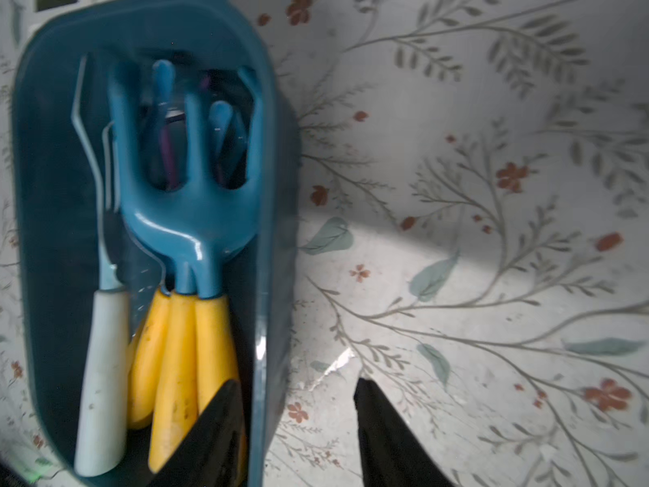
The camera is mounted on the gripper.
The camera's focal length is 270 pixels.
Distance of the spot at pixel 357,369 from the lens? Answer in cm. 17.4 centimeters
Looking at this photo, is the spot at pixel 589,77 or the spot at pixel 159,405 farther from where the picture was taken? the spot at pixel 159,405
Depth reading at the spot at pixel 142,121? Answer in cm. 14.3 centimeters
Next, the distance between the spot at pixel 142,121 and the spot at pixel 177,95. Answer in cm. 2.4 centimeters
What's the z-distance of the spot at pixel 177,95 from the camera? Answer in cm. 15.1 centimeters
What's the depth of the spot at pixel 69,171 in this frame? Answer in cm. 16.3 centimeters
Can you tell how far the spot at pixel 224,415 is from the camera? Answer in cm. 8.0 centimeters
